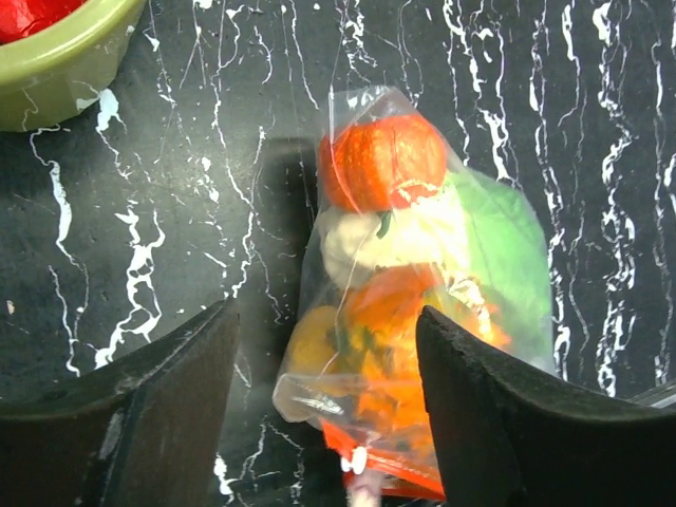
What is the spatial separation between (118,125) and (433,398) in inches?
10.37

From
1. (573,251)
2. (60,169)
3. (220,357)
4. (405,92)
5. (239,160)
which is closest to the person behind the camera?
(220,357)

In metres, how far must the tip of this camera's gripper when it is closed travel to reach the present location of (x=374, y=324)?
0.09

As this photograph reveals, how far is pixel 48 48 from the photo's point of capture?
128 millimetres

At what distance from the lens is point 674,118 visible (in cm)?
53.1

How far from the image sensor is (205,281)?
313 mm

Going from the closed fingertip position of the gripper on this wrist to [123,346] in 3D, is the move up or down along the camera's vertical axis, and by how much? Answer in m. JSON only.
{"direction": "down", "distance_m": 0.040}

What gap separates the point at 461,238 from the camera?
0.25 metres

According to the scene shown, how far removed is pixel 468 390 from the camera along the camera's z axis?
90 millimetres

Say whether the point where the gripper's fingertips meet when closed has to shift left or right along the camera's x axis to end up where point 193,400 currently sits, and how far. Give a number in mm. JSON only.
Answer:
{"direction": "left", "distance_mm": 28}

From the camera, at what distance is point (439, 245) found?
0.808 feet

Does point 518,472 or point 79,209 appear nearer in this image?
point 518,472

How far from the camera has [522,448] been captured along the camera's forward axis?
0.06 metres

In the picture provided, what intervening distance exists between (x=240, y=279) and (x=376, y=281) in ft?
0.39

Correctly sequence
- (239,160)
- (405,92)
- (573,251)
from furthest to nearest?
(573,251) > (405,92) > (239,160)

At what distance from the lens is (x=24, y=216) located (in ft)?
0.88

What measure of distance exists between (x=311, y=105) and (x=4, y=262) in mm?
225

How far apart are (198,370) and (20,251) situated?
8.92 inches

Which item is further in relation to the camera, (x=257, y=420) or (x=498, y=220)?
(x=257, y=420)

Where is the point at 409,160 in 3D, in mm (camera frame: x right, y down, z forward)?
(38, -50, 244)

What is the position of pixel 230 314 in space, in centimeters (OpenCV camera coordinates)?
(-3.3, 1.9, 14.0)

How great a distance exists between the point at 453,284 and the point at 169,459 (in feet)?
0.61

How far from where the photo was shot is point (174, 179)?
30.2 cm

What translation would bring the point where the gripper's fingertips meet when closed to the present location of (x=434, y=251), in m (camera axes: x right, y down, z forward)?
(0.056, -0.021, 0.095)

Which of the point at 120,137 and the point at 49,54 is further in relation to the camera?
the point at 120,137

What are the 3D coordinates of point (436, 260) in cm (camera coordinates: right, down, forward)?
(5.2, 0.4, 24.4)

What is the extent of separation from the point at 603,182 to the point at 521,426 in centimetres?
49.9
